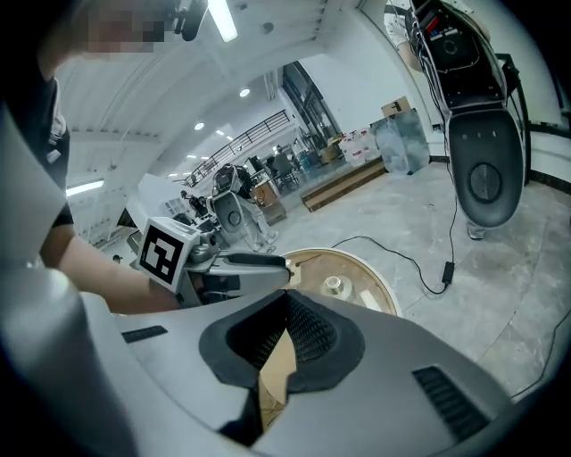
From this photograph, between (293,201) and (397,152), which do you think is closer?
(397,152)

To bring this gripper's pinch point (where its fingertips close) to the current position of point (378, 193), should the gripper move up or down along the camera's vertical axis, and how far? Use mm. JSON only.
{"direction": "up", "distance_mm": 455}

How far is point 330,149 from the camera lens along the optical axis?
12.343 ft

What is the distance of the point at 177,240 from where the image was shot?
0.115m

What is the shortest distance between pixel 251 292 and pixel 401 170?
2280 millimetres

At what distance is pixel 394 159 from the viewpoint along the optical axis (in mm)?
1497

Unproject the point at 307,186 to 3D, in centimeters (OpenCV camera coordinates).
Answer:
(39.8, -78.0, 260.8)

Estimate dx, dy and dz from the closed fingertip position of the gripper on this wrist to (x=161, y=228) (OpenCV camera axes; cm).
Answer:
(-12.5, -4.9, 0.6)

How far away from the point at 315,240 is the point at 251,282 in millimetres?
1315

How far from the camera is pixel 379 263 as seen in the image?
2.514 ft

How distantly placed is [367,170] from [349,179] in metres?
0.393

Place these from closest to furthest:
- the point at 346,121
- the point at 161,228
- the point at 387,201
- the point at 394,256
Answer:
the point at 161,228 → the point at 394,256 → the point at 387,201 → the point at 346,121

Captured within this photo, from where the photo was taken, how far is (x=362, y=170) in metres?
2.153

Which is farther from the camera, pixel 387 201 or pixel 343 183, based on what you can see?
pixel 343 183

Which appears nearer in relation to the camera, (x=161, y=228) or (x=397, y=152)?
(x=161, y=228)

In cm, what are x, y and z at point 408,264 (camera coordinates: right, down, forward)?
(72.0, 23.4, 63.2)

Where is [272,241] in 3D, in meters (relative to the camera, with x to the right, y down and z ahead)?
(-0.207, 0.226, 1.896)

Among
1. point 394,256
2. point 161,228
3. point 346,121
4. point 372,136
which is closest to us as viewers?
point 161,228

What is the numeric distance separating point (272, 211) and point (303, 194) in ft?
2.213

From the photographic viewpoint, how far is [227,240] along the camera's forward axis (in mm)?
2924

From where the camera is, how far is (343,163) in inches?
102.03

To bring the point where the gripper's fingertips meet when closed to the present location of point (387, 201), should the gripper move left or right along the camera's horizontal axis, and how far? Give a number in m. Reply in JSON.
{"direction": "right", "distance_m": 1.081}

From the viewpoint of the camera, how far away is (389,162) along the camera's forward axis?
1.632m

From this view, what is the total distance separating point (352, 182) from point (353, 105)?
191.4 centimetres

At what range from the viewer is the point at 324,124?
14.435 ft

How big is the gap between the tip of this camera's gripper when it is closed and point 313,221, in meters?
1.730

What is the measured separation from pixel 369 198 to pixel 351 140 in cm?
137.4
